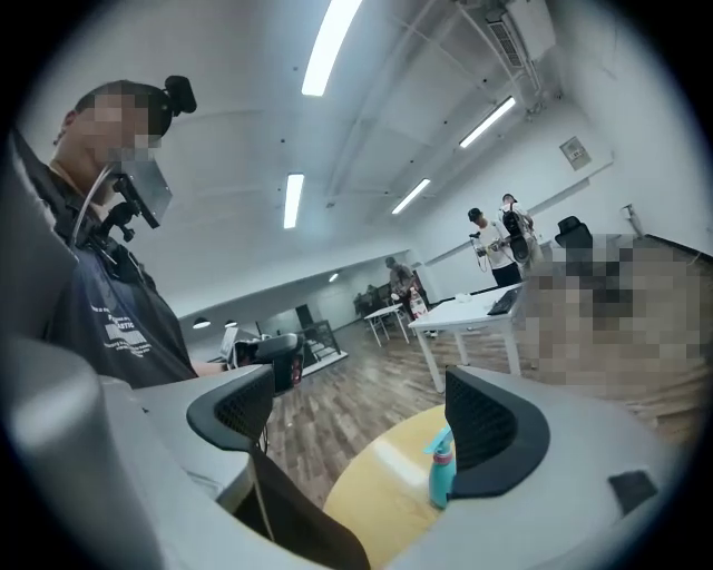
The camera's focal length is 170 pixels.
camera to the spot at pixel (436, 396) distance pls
1.510 metres from the camera.
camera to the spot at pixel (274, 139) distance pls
2.059 metres from the camera.
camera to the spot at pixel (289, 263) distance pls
4.453 metres from the camera.
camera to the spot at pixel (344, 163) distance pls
2.841 metres from the camera.
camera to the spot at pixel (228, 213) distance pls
3.108 metres from the camera.
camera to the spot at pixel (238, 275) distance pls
3.875 metres from the camera.
